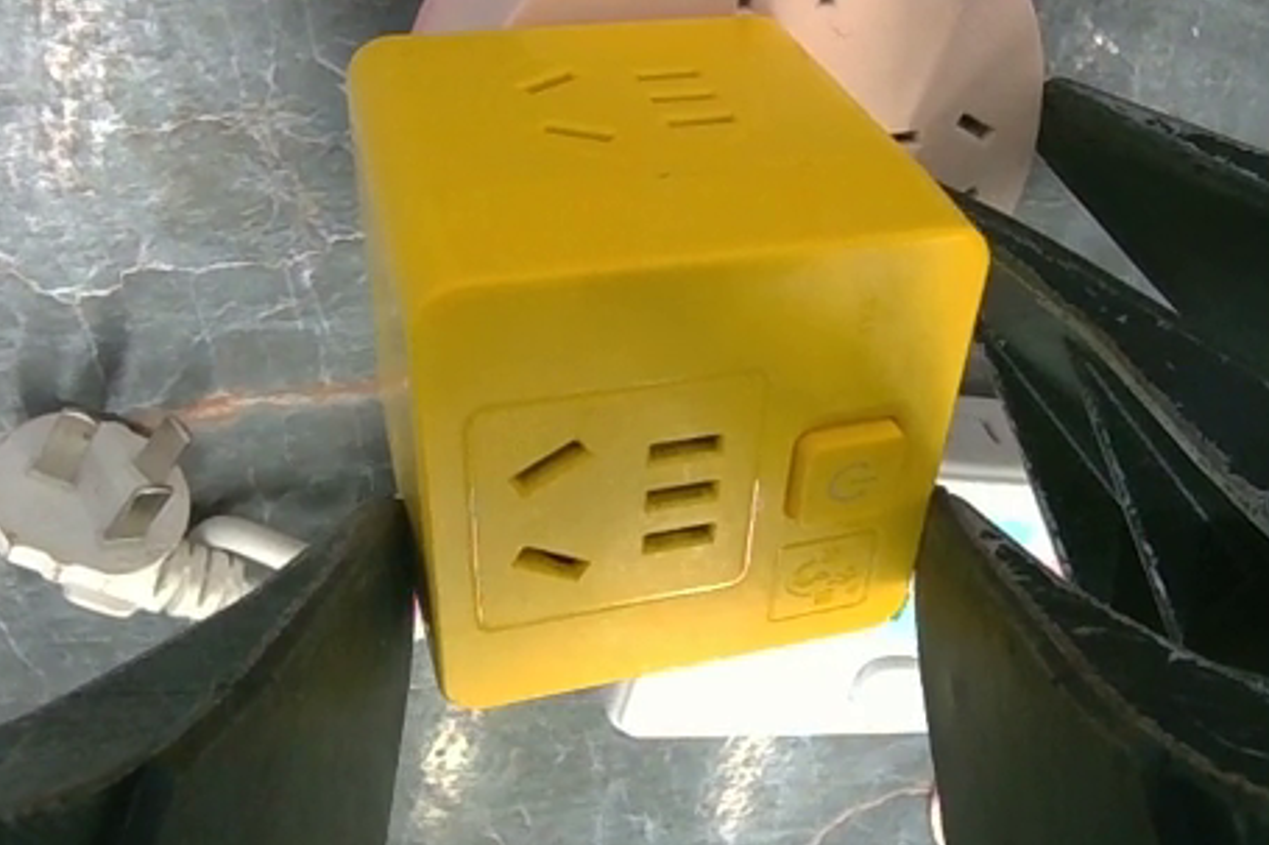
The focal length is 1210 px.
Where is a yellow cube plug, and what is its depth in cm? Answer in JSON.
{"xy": [676, 266], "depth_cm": 10.9}
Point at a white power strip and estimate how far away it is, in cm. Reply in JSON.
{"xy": [824, 687], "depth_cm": 26.2}
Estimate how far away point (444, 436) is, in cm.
11.2
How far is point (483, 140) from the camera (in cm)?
12.6
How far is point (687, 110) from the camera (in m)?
0.13
